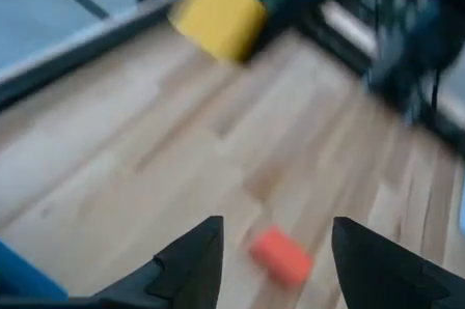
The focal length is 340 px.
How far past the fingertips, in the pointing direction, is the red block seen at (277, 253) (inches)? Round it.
8 inches
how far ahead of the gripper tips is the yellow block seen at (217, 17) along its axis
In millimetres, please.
63 millimetres
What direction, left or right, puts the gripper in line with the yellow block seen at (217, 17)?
left
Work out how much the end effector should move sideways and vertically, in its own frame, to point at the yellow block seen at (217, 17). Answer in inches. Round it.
1 inch to the left, 3 inches up
